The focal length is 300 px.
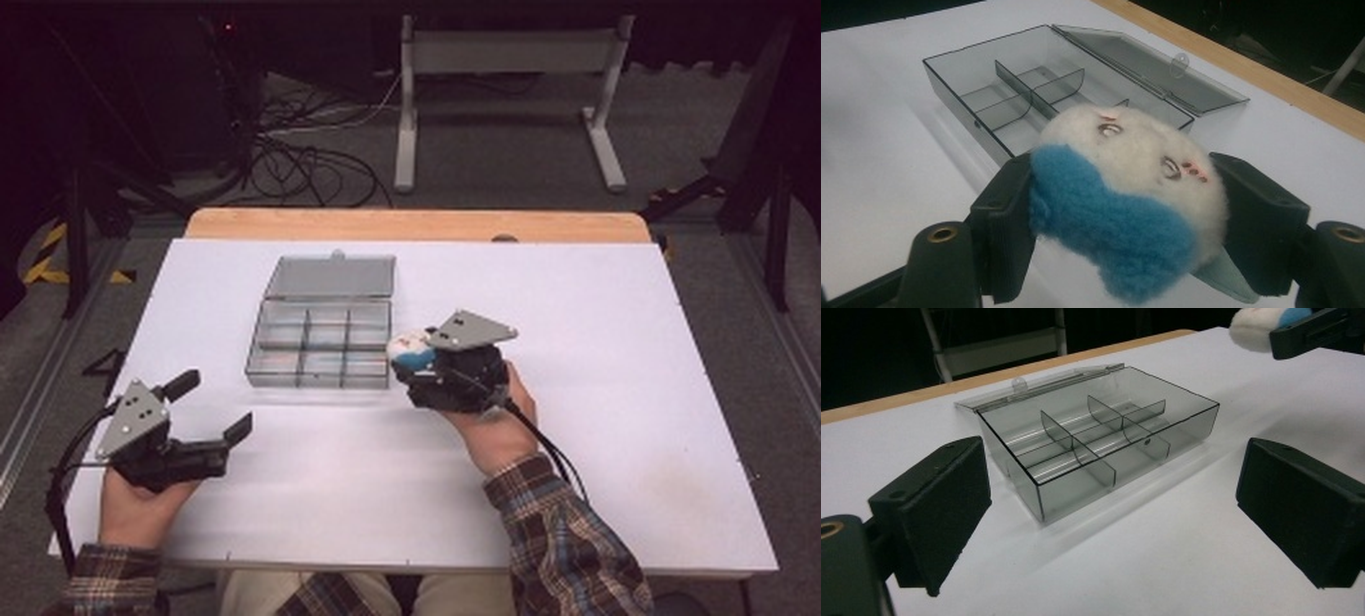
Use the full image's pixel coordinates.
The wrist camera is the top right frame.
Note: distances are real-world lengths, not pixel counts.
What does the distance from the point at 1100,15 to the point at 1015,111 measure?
264 mm

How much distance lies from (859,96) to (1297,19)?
6.054 feet

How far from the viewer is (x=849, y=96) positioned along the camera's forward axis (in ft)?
0.893

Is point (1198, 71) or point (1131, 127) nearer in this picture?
point (1131, 127)

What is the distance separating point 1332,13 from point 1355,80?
0.337 metres

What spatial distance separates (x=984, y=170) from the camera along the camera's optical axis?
0.229m

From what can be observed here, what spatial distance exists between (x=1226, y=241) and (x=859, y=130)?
11.18 inches

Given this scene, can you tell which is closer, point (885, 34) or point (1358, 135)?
point (1358, 135)

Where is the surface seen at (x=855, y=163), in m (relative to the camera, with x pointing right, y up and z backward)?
(-0.177, -0.007, -0.222)

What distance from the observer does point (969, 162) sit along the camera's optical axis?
0.766 feet

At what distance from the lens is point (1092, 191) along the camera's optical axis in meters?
0.066

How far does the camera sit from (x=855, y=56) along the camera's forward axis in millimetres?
318

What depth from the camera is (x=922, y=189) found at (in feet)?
0.696

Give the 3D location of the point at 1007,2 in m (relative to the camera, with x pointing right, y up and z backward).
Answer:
(-0.129, 0.230, -0.455)

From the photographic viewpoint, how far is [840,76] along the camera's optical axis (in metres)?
0.292

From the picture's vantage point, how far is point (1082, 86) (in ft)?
0.981

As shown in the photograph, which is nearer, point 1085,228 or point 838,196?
point 1085,228
